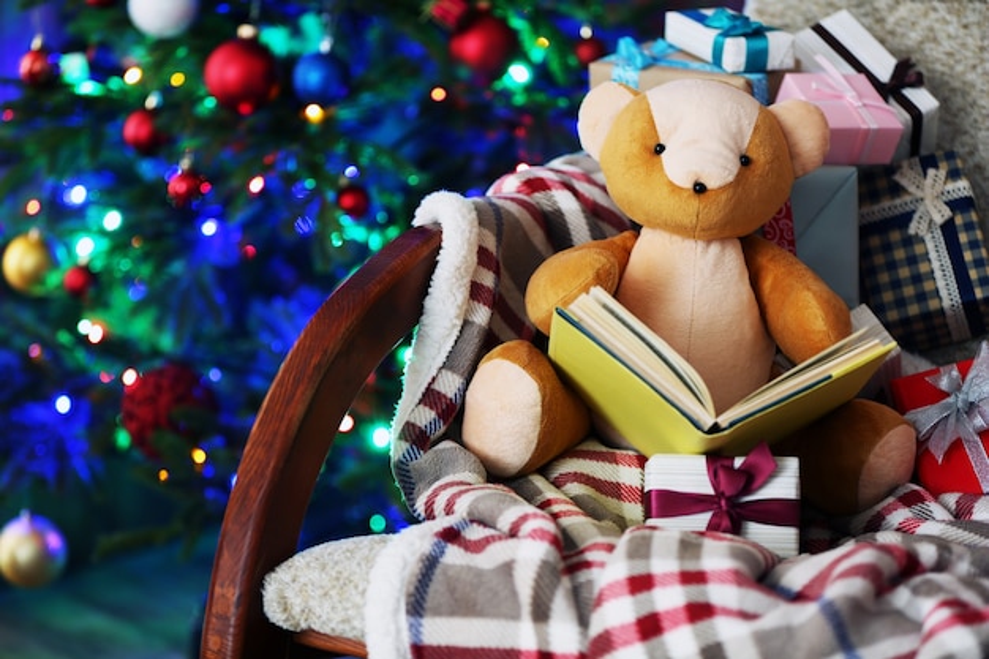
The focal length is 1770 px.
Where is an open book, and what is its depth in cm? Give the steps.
Pixel: (683, 395)
Edges: (556, 367), (853, 395)
Size in the image = √((853 - 556)² + (395 - 367)²) = 298 px
Real size ≈ 20.5 cm
Distance = focal length · real size / size in the image = 1770 · 20.5 / 298 = 121.8 cm
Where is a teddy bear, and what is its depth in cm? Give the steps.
Pixel: (692, 285)
Edges: (651, 89), (816, 506)
Size in the image = √((816 - 651)² + (506 - 89)²) = 448 px
Real size ≈ 33.1 cm
Distance = focal length · real size / size in the image = 1770 · 33.1 / 448 = 130.8 cm
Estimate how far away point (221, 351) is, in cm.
206.9
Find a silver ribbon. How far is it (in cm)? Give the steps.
Pixel: (936, 237)
Edges: (915, 158), (961, 340)
Size in the image = √((961 - 915)² + (340 - 158)²) = 188 px
Real size ≈ 17.3 cm
Distance = focal length · real size / size in the image = 1770 · 17.3 / 188 = 162.9 cm
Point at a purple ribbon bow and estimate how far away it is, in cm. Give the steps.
Pixel: (730, 495)
Edges: (646, 503), (797, 500)
Size in the image = √((797 - 646)² + (503 - 500)²) = 151 px
Real size ≈ 10.3 cm
Distance = focal length · real size / size in the image = 1770 · 10.3 / 151 = 120.7 cm
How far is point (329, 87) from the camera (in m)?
1.837
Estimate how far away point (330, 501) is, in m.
2.143
